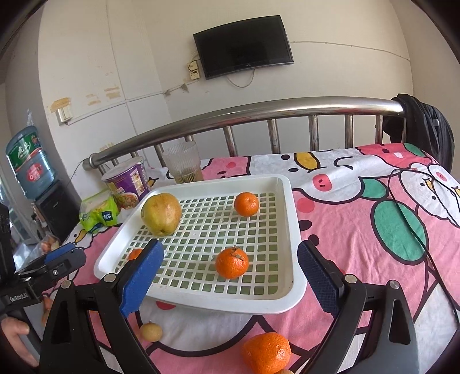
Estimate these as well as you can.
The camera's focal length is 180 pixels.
Operator: To carry the small orange at (246, 201) over to the pear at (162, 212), should the arm head toward the left side of the frame?
Robot: Yes
Operator: To guard the pear against a sideways collision with the small orange at (246, 201), on which side of the pear should a bumper go, right or left?
Robot: Right
